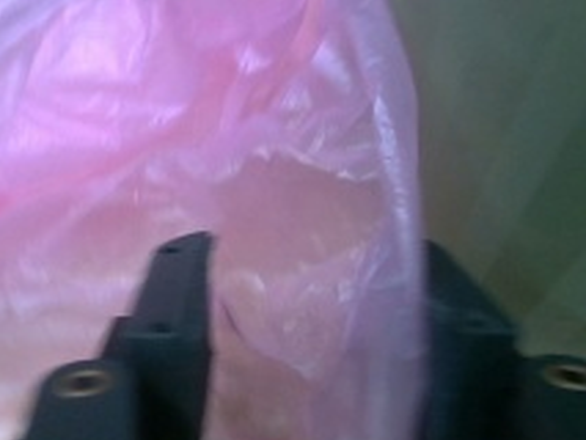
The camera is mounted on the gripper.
Next, the distance between the point at column 444, row 380 and the point at column 510, row 394. In cm, please.
=> 0.8
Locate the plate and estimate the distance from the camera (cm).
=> no plate visible
Along the viewing direction, how far away is the bag @ column 284, row 268 in cm?
=> 9.8
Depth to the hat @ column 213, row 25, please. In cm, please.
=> not visible
